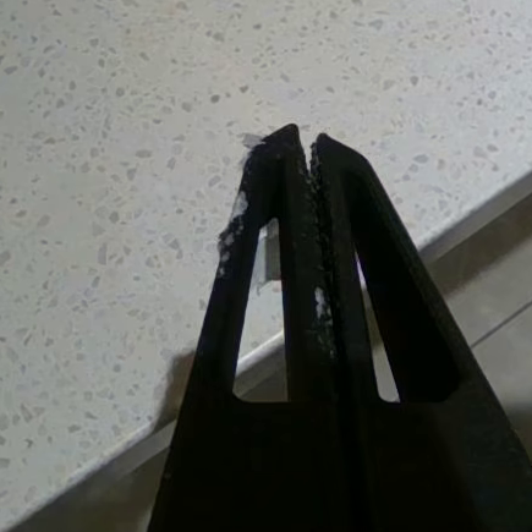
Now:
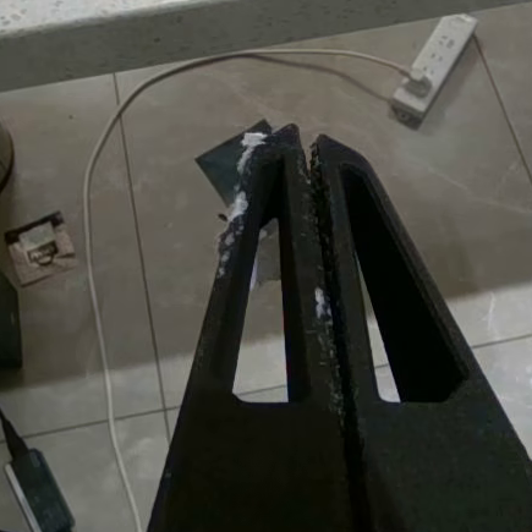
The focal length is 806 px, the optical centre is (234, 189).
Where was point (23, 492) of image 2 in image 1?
out of view
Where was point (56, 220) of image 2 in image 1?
out of view
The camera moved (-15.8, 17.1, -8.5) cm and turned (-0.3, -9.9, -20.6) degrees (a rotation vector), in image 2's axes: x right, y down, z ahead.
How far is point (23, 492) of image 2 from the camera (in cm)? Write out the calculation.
Match in image 1: out of view, so can't triangulate
Estimated depth ≈ 101.3 cm
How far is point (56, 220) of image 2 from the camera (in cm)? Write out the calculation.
Match in image 1: out of view, so can't triangulate
Estimated depth ≈ 120.8 cm
